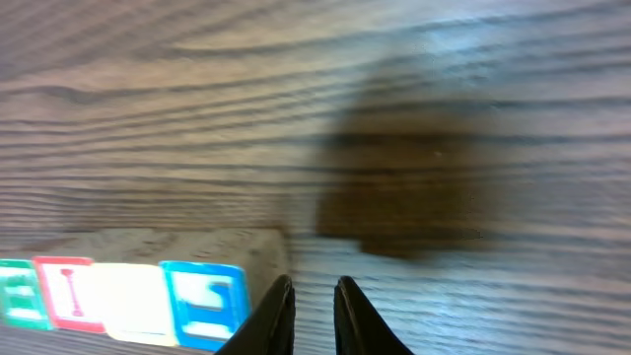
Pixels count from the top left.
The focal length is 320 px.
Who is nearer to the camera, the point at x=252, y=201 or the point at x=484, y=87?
The point at x=484, y=87.
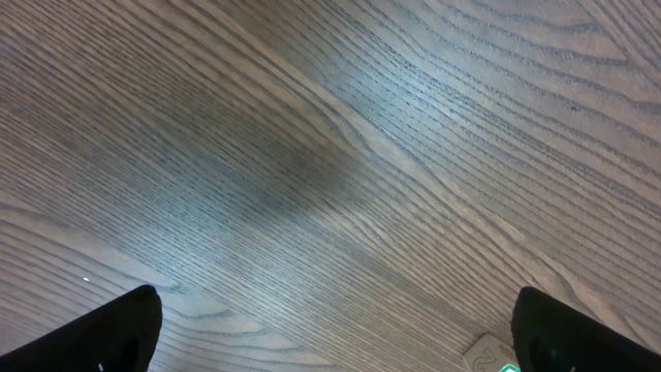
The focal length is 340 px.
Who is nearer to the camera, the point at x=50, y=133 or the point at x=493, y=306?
The point at x=50, y=133.
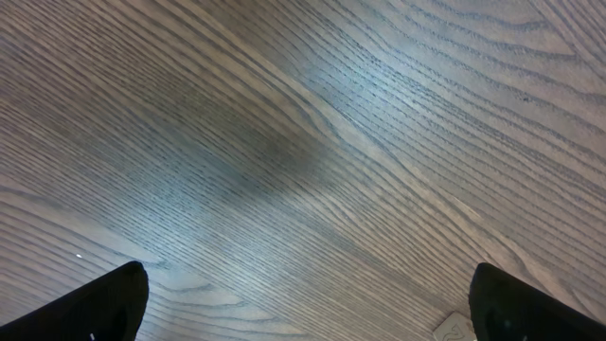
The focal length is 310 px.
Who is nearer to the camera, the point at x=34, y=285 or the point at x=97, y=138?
The point at x=97, y=138.
